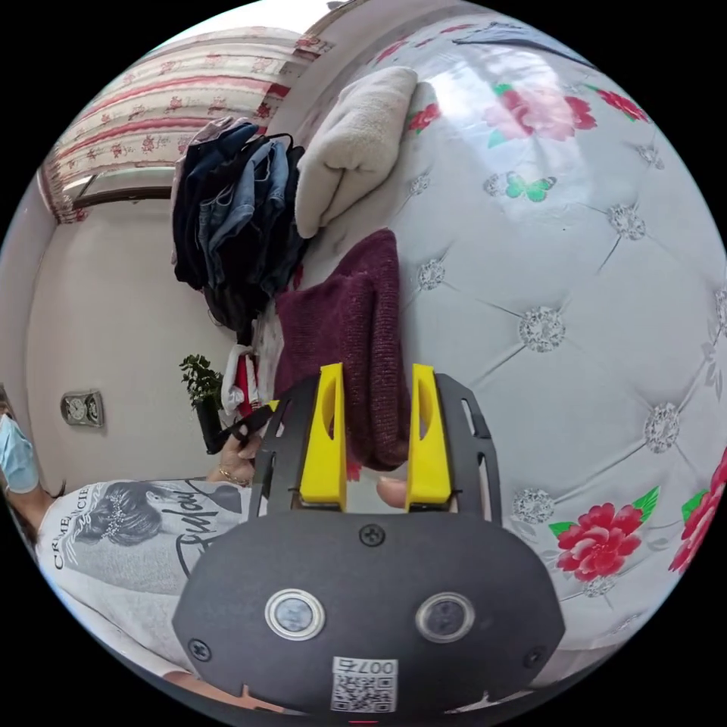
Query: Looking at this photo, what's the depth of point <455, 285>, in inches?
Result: It's roughly 7.7 in from the lens.
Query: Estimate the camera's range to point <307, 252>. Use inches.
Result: It's 21.2 in away.
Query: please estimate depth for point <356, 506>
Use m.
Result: 0.323 m, roughly.
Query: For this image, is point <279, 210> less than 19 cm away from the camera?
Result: Nope.
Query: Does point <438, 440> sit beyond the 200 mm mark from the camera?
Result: Nope.
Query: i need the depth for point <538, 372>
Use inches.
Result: Somewhere near 5.3 in.
